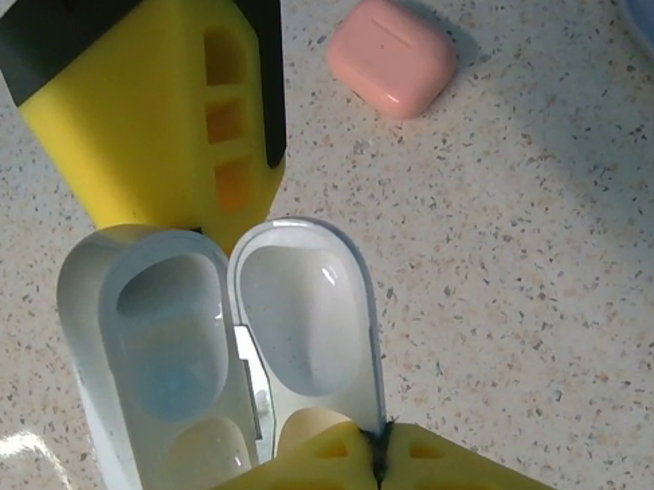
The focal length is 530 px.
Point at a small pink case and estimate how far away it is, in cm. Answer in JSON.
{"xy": [388, 54], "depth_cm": 23.6}
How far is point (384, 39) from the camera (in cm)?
23.7
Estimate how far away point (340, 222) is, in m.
0.255
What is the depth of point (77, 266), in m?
0.082
